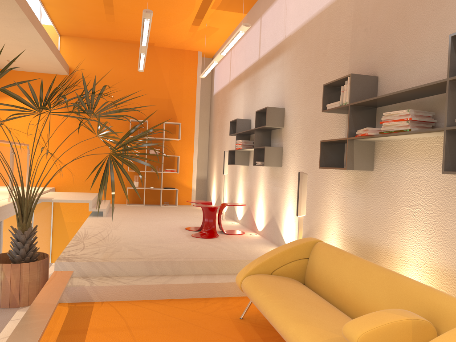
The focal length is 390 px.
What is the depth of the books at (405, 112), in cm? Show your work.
Opposite edges: (384, 112), (434, 113)
Real size ≈ 34.4 cm
Apparent size = √((434 - 384)² + (113 - 112)²) = 50 px
Distance = focal length × real size / apparent size = 390 × 34.4 / 50 = 268.3 cm
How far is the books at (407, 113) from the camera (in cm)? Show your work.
Opposite edges: (383, 112), (432, 114)
Real size ≈ 33.6 cm
Apparent size = √((432 - 383)² + (114 - 112)²) = 49 px
Distance = focal length × real size / apparent size = 390 × 33.6 / 49 = 267.4 cm
